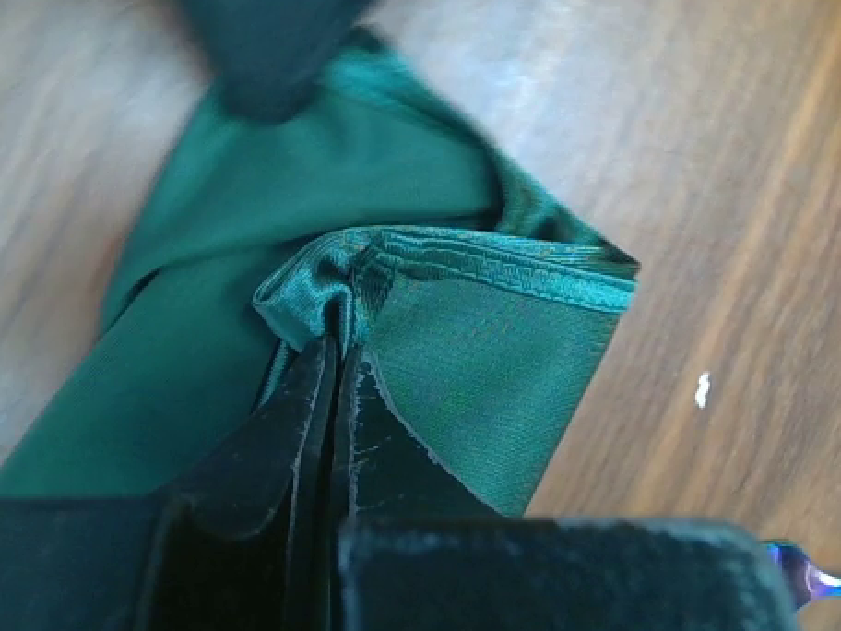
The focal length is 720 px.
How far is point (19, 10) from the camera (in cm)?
13.7
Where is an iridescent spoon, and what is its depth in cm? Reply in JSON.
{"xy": [808, 583], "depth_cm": 19.4}
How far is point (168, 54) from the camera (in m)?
0.144
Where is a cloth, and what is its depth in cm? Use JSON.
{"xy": [366, 220], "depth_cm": 14.6}
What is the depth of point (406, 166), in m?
0.150
